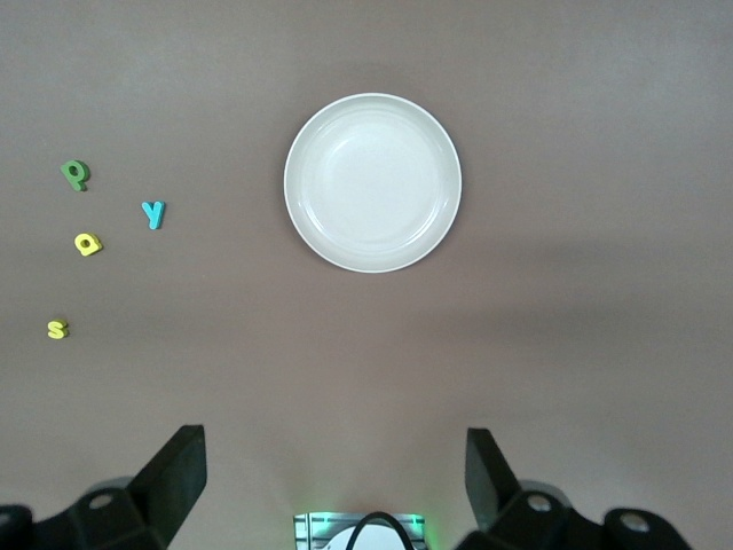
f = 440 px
Input: Say how far the spot at pixel 80,163 is from the spot at pixel 575,22. [metres] Round it.
Output: 0.57 m.
Input: Tell me the distance between the camera and the spot at pixel 439,438. [metres] Round it.
Output: 0.62 m.
Input: which is nearer, the spot at pixel 575,22 or the spot at pixel 574,529
Output: The spot at pixel 574,529.
Input: Find which of the spot at pixel 583,526 and the spot at pixel 515,103 lies farther from the camera.
Output: The spot at pixel 515,103.
Input: How far does the spot at pixel 172,126 lie from the point of view of this shot? [metres] Round it.
Output: 0.50 m.
Input: What's the depth to the spot at pixel 80,163? [metres] Round it.
Output: 0.51 m.
